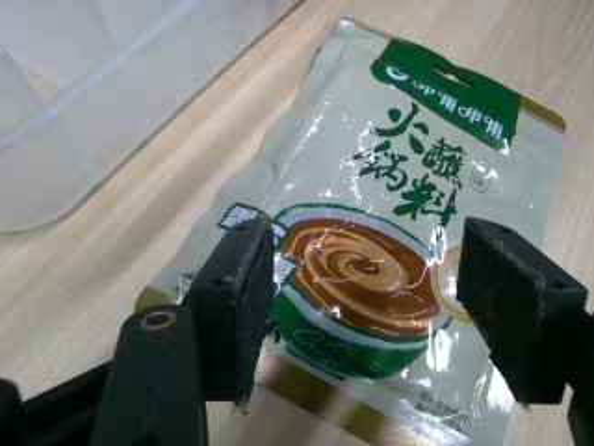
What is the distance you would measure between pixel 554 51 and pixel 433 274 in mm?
176

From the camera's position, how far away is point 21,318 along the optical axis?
0.444 feet

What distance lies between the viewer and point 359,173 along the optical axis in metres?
0.157

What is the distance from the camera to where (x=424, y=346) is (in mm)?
133

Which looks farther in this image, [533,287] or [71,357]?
[71,357]

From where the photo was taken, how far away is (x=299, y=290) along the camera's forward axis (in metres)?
0.136

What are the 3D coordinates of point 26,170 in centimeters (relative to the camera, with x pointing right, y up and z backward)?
(-7.3, 1.4, -11.5)

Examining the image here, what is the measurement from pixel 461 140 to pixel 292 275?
100mm

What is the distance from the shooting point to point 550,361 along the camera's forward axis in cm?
6.8

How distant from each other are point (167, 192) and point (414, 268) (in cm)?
9.8

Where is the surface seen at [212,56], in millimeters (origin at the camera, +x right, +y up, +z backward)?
(-33, 66, -164)

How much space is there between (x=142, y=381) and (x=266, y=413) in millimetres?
83

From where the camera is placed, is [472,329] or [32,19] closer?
[472,329]

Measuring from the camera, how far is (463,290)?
101 millimetres

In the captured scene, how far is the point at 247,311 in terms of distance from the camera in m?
0.078

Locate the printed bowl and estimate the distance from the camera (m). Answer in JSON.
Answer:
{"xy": [361, 270], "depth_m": 0.140}

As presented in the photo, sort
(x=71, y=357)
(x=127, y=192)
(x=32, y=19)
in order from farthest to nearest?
1. (x=32, y=19)
2. (x=127, y=192)
3. (x=71, y=357)

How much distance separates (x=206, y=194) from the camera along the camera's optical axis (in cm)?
16.1
